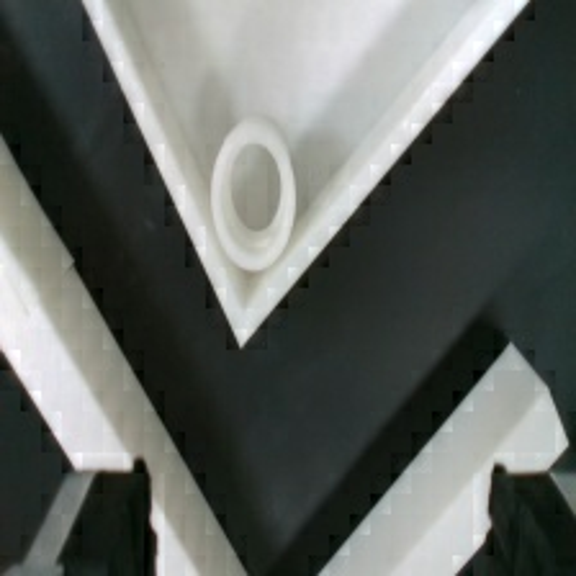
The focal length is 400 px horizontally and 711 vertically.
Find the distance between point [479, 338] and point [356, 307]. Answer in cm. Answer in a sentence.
The actual distance between point [479, 338] and point [356, 307] is close to 6.3 centimetres.
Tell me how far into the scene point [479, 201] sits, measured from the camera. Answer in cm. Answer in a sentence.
The z-distance from the camera to point [479, 201] is 19.2 centimetres.
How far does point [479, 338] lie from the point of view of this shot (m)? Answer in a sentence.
Point [479, 338] is at a depth of 0.204 metres.
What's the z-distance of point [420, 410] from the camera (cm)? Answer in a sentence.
The z-distance from the camera to point [420, 410] is 20.9 centimetres.
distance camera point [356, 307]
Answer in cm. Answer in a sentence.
The range from the camera to point [356, 307] is 19.9 centimetres.
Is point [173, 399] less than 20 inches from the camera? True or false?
True
